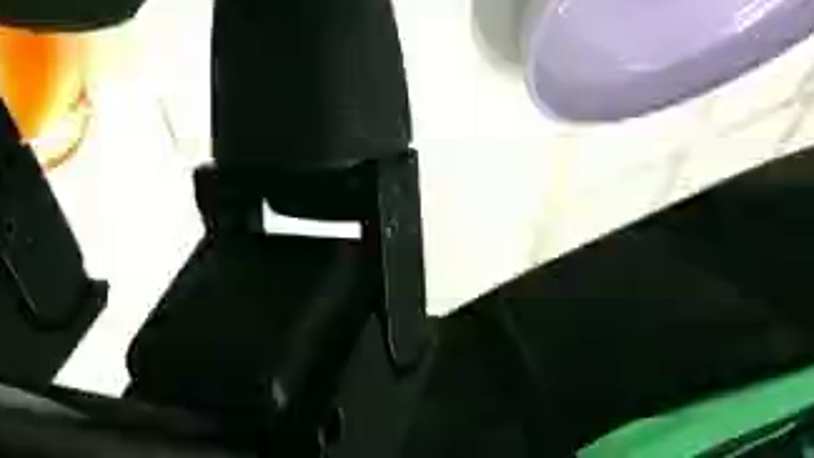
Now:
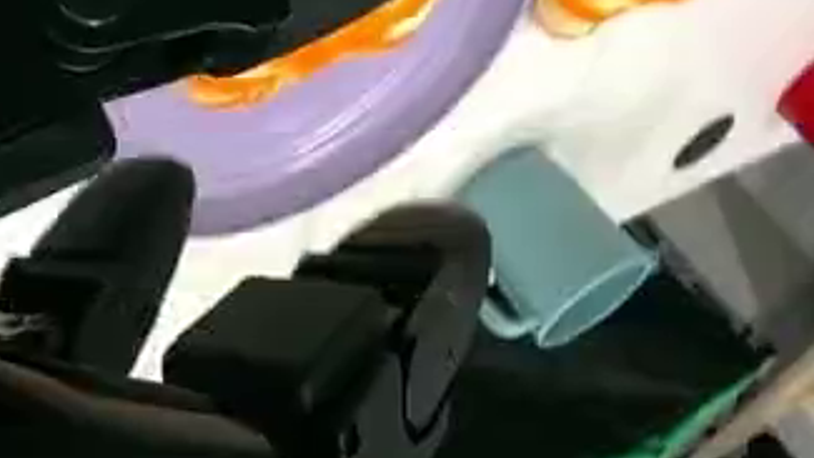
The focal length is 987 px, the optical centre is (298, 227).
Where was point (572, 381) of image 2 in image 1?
out of view
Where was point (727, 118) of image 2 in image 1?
out of view
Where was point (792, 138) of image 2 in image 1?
out of view
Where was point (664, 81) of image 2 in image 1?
out of view
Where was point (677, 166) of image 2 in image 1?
out of view
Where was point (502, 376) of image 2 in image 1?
out of view
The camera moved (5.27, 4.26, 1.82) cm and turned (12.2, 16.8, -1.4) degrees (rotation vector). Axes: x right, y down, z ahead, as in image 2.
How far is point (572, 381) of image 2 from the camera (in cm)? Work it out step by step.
Match in image 1: out of view, so can't triangulate
Depth ≈ 102.5 cm
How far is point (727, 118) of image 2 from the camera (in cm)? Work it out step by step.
Match in image 1: out of view, so can't triangulate
Depth ≈ 71.1 cm
